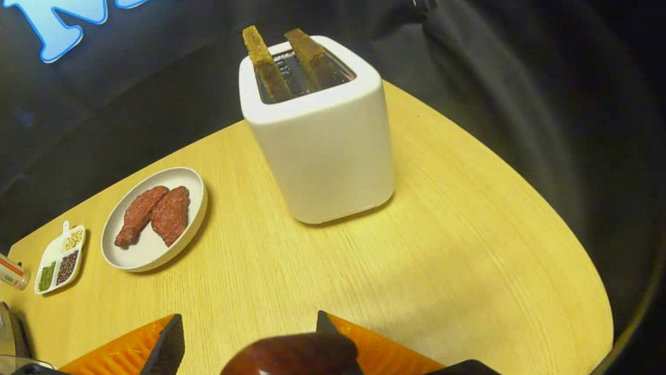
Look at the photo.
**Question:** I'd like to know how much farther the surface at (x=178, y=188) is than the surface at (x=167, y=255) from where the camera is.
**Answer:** Something like 9.0 cm.

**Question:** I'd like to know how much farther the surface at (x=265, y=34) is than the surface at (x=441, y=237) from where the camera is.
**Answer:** Something like 24.4 cm.

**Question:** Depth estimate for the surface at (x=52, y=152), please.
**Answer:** I'd estimate 38.8 cm.

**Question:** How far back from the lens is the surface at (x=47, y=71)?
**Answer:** Looks like 29.2 cm.

